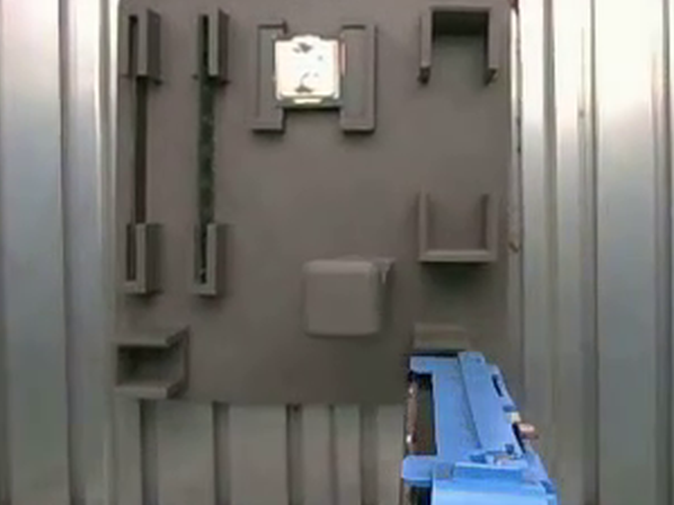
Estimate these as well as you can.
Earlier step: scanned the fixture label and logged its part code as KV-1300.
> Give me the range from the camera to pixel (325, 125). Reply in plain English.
Roughly 0.469 m.
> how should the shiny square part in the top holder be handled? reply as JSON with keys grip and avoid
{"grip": "lightly by its edges", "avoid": "pressing or scraping its faces"}
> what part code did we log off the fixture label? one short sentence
The logged part code was KV-1300.
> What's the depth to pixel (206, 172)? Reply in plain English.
0.465 m.
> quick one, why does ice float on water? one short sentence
Ice floats because it is less dense than liquid water.
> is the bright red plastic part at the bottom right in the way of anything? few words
That part is blue, not red.
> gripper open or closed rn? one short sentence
Can't tell from this view, since the jaws aren't clearly visible.
